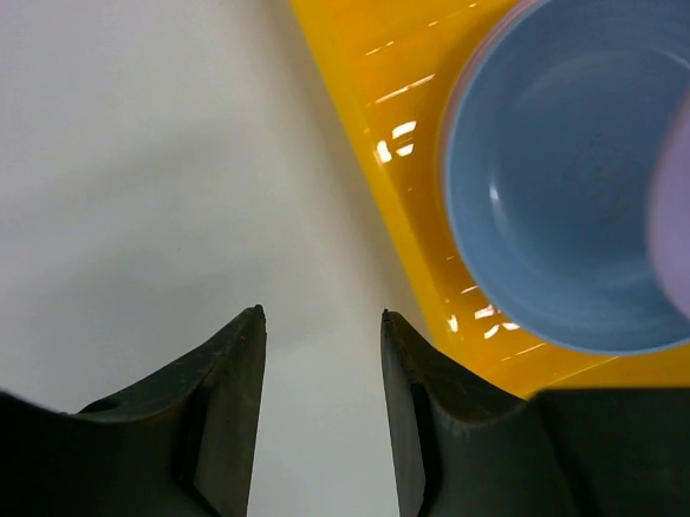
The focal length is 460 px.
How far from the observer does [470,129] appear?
0.791ft

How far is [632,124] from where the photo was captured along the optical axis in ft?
0.843

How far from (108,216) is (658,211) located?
302 millimetres

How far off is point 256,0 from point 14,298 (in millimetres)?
252

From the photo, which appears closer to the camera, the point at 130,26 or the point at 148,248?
the point at 130,26

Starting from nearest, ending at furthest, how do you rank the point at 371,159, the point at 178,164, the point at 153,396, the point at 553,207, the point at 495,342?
the point at 153,396
the point at 371,159
the point at 553,207
the point at 178,164
the point at 495,342

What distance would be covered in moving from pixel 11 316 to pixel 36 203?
0.083 metres

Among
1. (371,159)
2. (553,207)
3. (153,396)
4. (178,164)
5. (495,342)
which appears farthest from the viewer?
(495,342)

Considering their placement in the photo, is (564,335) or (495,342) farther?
(495,342)

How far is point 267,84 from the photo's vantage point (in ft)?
0.924

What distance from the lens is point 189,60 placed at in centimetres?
27.8

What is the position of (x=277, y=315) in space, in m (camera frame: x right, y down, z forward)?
(-0.046, 0.039, 0.317)

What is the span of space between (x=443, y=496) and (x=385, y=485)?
317mm

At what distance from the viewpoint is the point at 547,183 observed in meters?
0.261

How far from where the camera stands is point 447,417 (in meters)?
0.061

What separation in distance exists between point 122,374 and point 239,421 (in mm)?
260

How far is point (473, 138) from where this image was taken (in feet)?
0.802

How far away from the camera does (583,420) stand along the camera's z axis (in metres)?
0.034

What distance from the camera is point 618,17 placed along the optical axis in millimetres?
237

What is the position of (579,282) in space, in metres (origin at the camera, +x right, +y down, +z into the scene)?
(0.137, 0.014, 0.269)

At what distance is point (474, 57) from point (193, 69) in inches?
6.46

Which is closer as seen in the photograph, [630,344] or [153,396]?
[153,396]

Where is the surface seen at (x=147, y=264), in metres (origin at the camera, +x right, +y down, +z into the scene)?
(-0.132, 0.004, 0.308)
